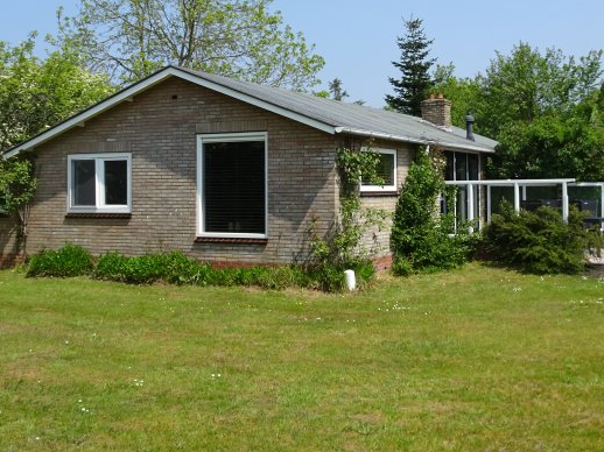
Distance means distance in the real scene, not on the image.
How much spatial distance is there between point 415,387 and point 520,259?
9.04 m

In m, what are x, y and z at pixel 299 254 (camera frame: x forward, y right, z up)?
(13.82, -0.04, -0.54)

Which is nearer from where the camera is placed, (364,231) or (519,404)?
(519,404)

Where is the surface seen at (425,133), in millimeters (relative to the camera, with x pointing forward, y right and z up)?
(18180, 3228, 2432)

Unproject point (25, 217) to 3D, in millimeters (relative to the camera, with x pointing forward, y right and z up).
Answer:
(17243, -6407, 247)

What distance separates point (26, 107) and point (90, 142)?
17.6 feet

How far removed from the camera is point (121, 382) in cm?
727

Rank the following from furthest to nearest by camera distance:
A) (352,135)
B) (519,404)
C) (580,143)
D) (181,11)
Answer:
(181,11) > (580,143) > (352,135) > (519,404)

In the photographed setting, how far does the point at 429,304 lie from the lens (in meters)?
11.5

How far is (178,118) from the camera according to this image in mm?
15142

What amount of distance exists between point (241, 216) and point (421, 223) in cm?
396

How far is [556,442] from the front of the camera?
5.24m

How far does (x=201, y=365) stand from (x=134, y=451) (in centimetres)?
248

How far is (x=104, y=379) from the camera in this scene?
7.43 m

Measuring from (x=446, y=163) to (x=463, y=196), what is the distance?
3.66ft

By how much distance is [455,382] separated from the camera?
6.95 meters

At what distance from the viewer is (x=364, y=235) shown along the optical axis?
14.2 m

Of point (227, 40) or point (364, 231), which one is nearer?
point (364, 231)

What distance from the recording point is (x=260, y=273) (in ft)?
45.0

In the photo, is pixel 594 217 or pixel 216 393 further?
pixel 594 217

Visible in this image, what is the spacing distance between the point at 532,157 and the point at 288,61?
726 inches

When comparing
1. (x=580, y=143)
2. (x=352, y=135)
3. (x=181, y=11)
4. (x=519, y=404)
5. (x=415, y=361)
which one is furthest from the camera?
(x=181, y=11)

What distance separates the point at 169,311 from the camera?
1129 cm
